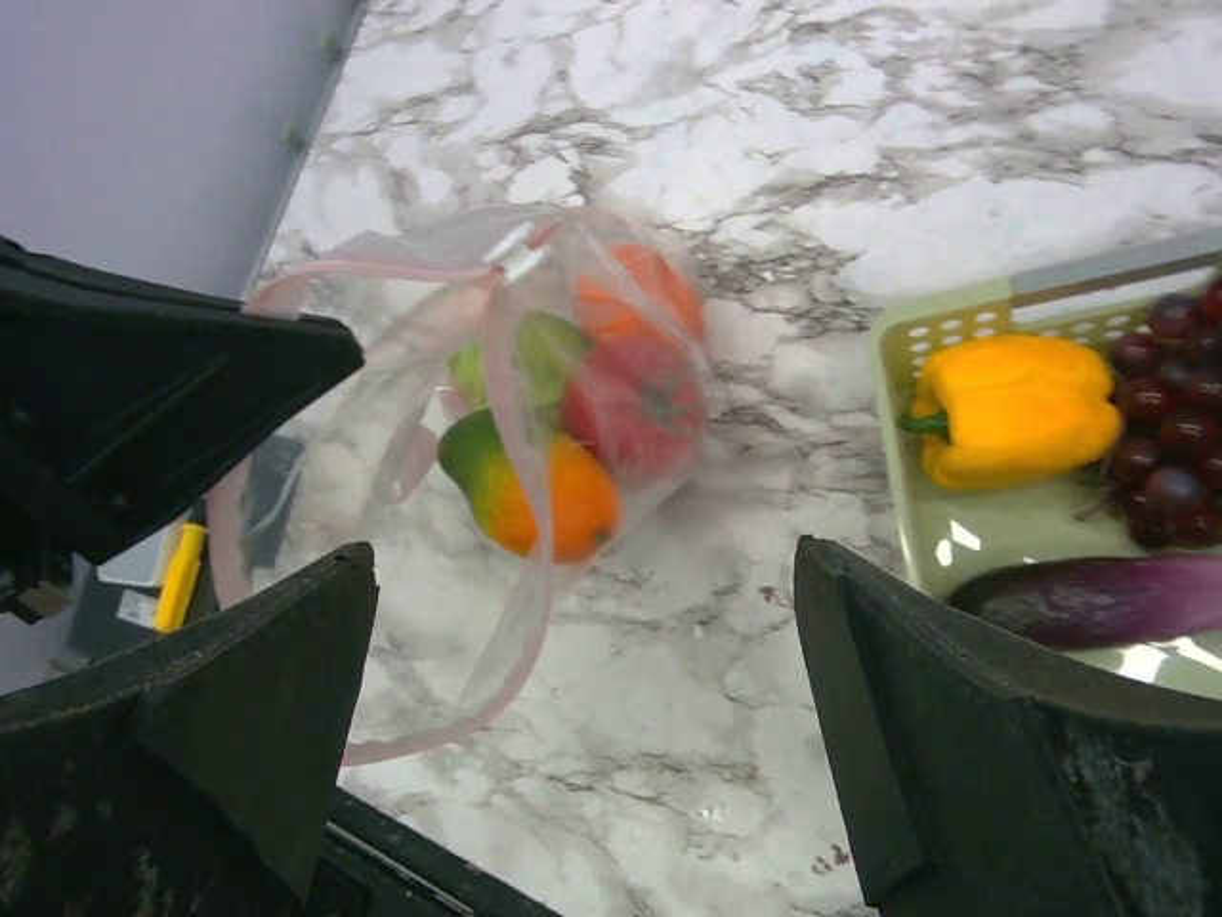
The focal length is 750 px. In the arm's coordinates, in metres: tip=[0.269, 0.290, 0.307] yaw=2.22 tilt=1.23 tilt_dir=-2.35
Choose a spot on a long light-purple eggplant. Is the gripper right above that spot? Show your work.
Long light-purple eggplant: at (1089, 602)
Spot straight below the gripper: (821, 659)
Error right in the picture ≈ 0.123 m
Error up in the picture ≈ 0.015 m
Picture right, in the arm's axes = (cos(yaw), sin(yaw)) = (cos(2.22), sin(2.22)) = (-0.605, 0.797)
Picture up, in the arm's axes = (-sin(yaw), cos(yaw)) = (-0.797, -0.605)
Move = error right * picture right + error up * picture up = 0.123 * (-0.605, 0.797) + 0.015 * (-0.797, -0.605) = (-0.086, 0.089) m
Target = tip + move = (0.269, 0.290) + (-0.086, 0.089) = (0.183, 0.379) m
Distance to move = sqrt((-0.086)^2 + 0.089^2) = 0.124 m
Lined up (within 0.02 m)? 0.124 >= 0.02, so no
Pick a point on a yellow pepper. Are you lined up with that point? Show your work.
Yellow pepper: at (1012, 409)
Spot straight below the gripper: (821, 659)
Error right in the picture ≈ 0.105 m
Error up in the picture ≈ 0.097 m
Picture right, in the arm's axes = (cos(yaw), sin(yaw)) = (cos(2.22), sin(2.22)) = (-0.605, 0.797)
Picture up, in the arm's axes = (-sin(yaw), cos(yaw)) = (-0.797, -0.605)
Move = error right * picture right + error up * picture up = 0.105 * (-0.605, 0.797) + 0.097 * (-0.797, -0.605) = (-0.141, 0.025) m
Target = tip + move = (0.269, 0.290) + (-0.141, 0.025) = (0.128, 0.315) m
Distance to move = sqrt((-0.141)^2 + 0.025^2) = 0.143 m
Lined up (within 0.02 m)? 0.143 >= 0.02, so no
